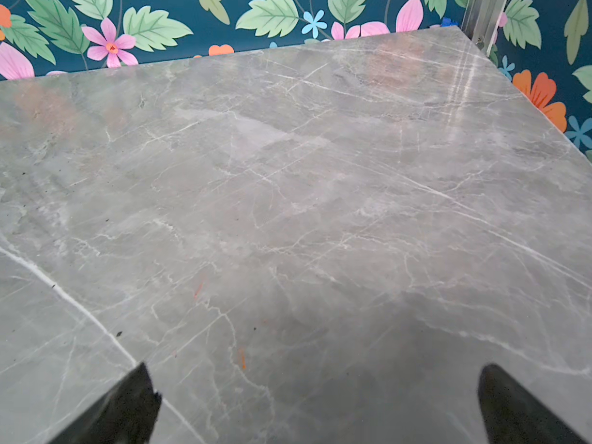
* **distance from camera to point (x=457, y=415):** 6.2 inches
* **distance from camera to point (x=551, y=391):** 6.2 inches
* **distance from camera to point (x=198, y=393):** 6.8 inches
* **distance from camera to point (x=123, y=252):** 9.0 inches
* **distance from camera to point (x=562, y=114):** 12.7 inches
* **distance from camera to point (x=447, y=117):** 11.1 inches
